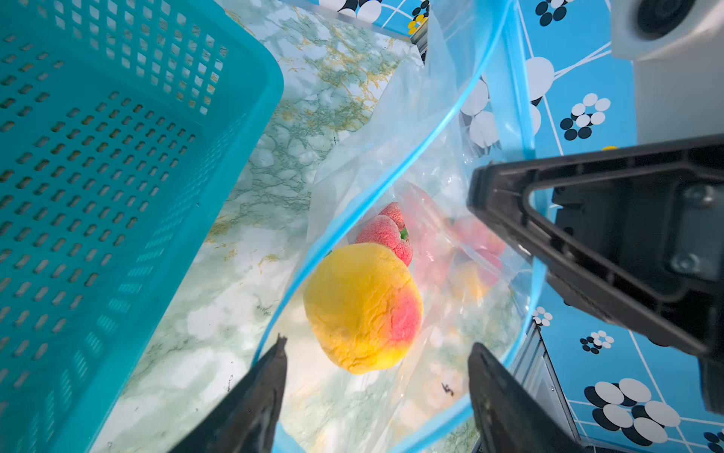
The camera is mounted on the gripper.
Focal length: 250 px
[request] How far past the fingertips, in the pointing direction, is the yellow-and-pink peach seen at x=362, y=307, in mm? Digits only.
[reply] 37
